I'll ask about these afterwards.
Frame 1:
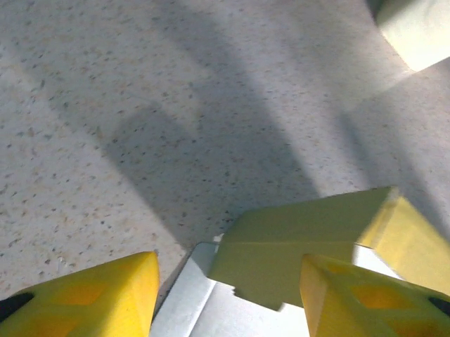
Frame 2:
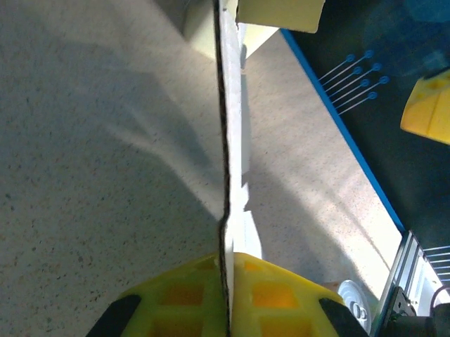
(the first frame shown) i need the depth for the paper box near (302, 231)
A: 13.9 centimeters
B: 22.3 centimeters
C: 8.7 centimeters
A: 13.9 centimeters
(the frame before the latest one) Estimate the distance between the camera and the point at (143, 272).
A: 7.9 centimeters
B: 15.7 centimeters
A: 7.9 centimeters
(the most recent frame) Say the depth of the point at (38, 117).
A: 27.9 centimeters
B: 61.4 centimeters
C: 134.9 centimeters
A: 27.9 centimeters
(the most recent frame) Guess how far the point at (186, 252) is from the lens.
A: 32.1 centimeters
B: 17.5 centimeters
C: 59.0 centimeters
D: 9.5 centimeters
A: 32.1 centimeters
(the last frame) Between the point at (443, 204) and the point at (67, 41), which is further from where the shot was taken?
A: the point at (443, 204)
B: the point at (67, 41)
A: the point at (443, 204)
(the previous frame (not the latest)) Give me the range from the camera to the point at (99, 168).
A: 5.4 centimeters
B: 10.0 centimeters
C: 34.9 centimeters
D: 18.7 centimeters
D: 18.7 centimeters
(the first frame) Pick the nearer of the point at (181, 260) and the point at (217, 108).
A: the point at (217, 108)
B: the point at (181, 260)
B: the point at (181, 260)
